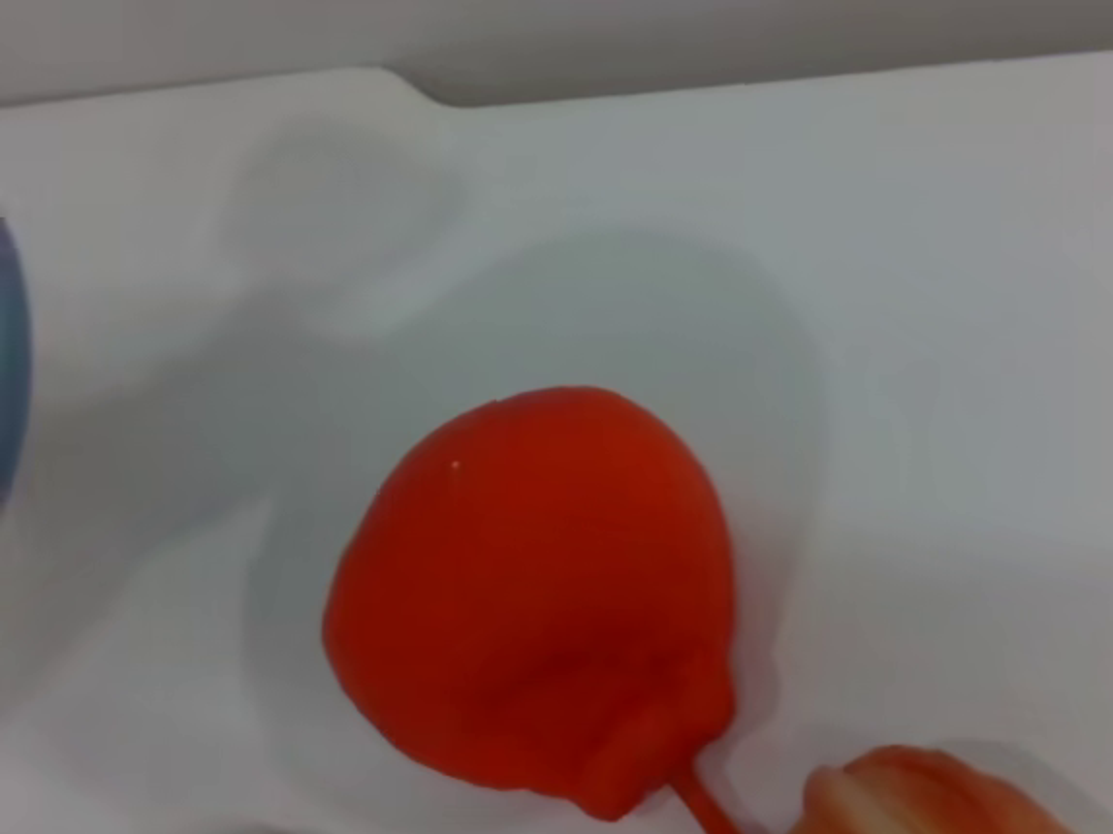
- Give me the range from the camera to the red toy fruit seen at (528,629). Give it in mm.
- 216 millimetres
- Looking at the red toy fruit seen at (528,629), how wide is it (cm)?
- 7.5 centimetres
